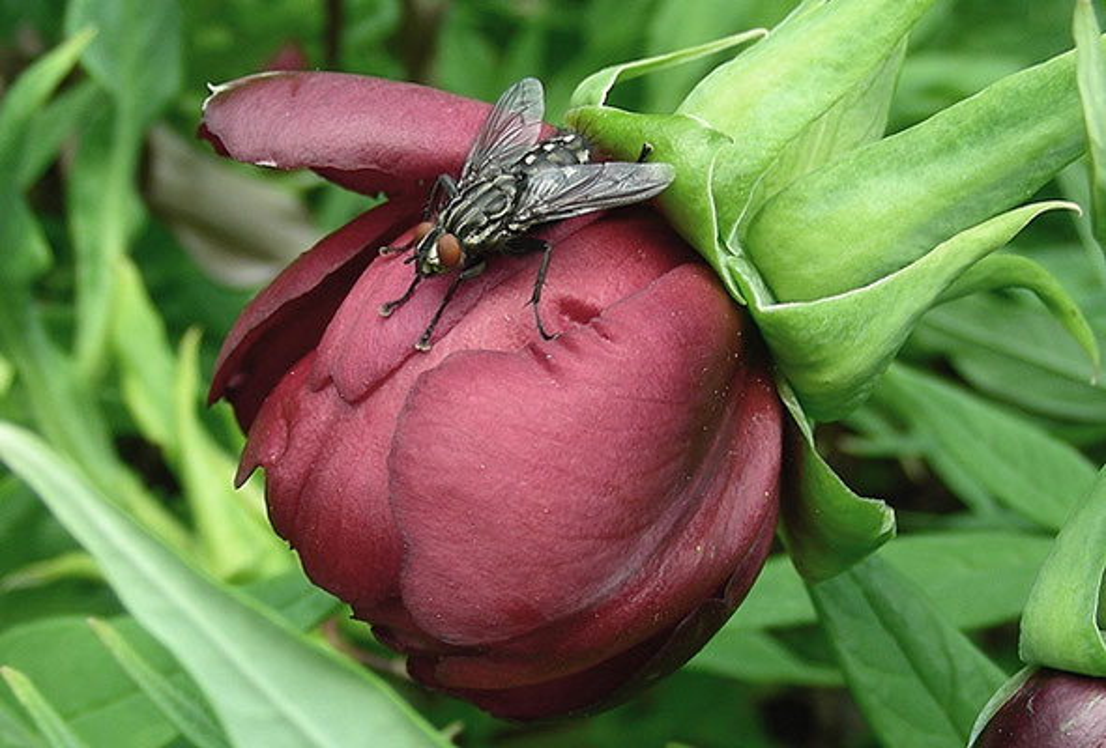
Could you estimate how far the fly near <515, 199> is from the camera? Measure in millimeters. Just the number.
162
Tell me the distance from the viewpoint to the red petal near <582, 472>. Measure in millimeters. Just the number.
149
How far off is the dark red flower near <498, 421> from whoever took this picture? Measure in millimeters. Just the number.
149
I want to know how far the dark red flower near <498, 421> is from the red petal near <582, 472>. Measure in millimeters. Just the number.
6
